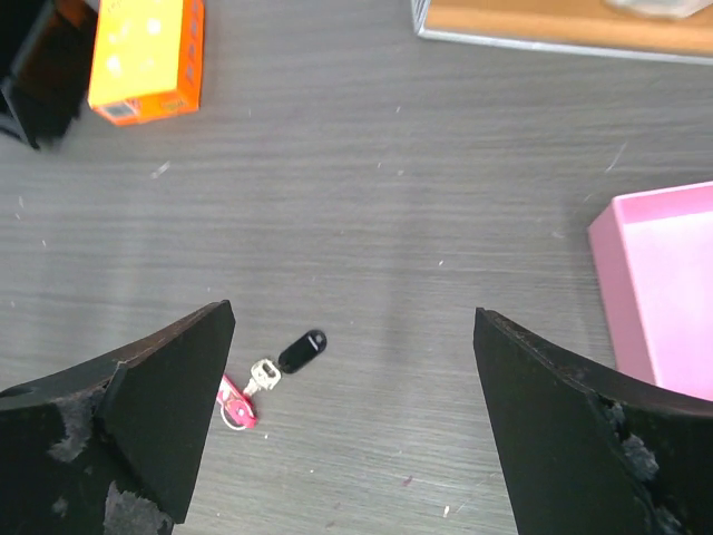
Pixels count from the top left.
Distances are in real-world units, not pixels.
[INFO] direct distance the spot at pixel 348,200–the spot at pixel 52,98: 14 inches.
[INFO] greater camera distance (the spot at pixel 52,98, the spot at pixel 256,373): The spot at pixel 52,98.
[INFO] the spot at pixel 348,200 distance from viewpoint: 16 inches.
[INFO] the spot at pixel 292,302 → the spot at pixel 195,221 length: 5 inches.
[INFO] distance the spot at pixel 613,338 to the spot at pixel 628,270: 3 inches.
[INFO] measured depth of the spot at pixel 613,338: 13 inches.
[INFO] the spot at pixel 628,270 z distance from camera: 11 inches.
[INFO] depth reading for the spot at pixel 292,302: 15 inches.
